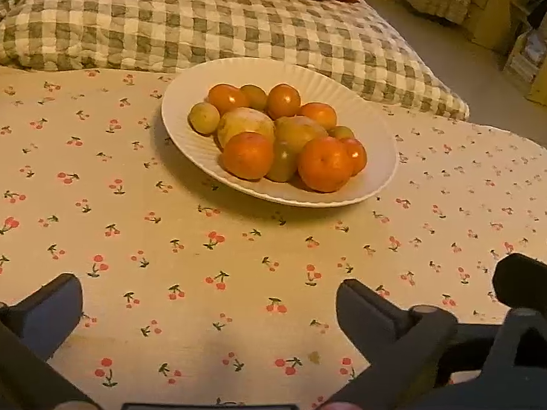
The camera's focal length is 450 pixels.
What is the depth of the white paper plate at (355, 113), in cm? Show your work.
Real size ≈ 21.0 cm
Edge pixels: (163, 99), (396, 164)
Size in pixels = √((396 - 163)² + (164 - 99)²) = 242 px
Distance = focal length · real size / size in pixels = 450 · 21.0 / 242 = 39.0 cm
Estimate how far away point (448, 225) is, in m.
0.391
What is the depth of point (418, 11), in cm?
224.5
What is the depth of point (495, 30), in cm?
203.1
